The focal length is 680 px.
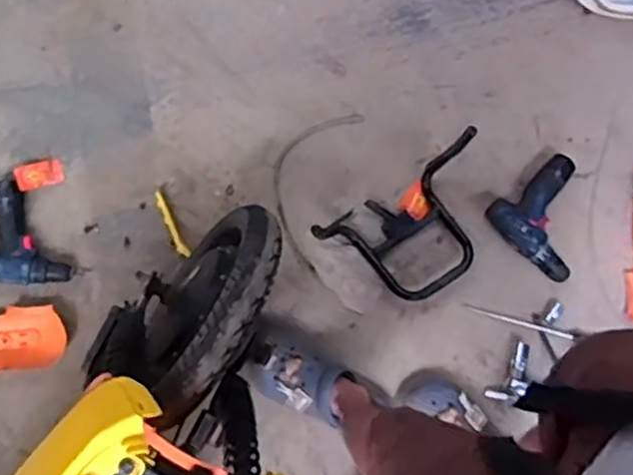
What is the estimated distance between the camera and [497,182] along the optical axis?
4.289 ft

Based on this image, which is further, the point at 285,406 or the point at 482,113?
the point at 482,113

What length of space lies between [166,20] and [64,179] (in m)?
0.375

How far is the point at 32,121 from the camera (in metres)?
1.260

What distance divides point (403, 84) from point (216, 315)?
2.142 ft

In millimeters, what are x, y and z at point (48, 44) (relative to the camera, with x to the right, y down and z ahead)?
(-532, -383, 1272)

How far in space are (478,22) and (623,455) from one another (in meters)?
1.039

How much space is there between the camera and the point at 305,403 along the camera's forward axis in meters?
1.186

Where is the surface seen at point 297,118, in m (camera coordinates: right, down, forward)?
(-0.038, -0.228, 1.290)

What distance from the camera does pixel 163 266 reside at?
1.254 m

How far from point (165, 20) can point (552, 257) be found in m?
0.850

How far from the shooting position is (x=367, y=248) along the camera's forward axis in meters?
1.270

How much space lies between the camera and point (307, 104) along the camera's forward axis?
4.253ft

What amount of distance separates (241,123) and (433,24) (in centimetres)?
42.9

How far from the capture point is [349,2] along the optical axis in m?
1.335

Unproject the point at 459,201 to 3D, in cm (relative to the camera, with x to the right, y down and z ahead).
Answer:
(25.9, -7.0, 129.0)

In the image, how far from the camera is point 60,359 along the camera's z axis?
1.188m

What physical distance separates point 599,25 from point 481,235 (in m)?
0.479

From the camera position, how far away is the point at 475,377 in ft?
4.181
